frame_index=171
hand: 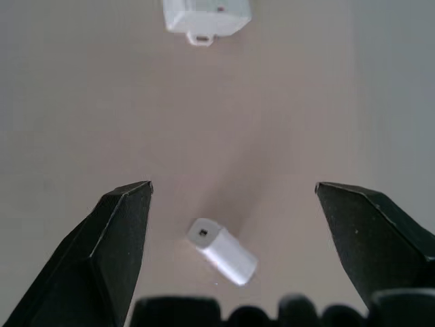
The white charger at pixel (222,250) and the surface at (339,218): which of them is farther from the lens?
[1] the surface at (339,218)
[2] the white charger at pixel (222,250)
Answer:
2
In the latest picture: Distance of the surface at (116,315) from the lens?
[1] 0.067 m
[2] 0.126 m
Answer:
1
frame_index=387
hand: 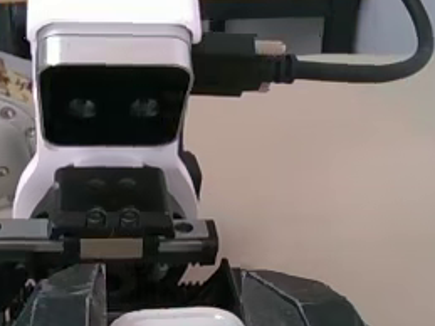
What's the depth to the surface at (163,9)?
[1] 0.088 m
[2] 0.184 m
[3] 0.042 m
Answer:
2
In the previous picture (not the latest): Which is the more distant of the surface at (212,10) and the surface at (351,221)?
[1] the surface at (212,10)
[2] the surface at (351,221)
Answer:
1
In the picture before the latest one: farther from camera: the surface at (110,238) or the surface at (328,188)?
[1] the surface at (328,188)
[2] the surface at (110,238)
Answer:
1
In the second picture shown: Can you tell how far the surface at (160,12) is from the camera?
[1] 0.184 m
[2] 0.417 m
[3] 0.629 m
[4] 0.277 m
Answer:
1
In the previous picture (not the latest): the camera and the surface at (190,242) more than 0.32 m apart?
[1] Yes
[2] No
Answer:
2
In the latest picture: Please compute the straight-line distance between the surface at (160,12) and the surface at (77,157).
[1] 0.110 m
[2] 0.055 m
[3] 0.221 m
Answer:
2
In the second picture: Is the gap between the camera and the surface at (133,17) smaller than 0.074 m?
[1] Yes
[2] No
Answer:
2
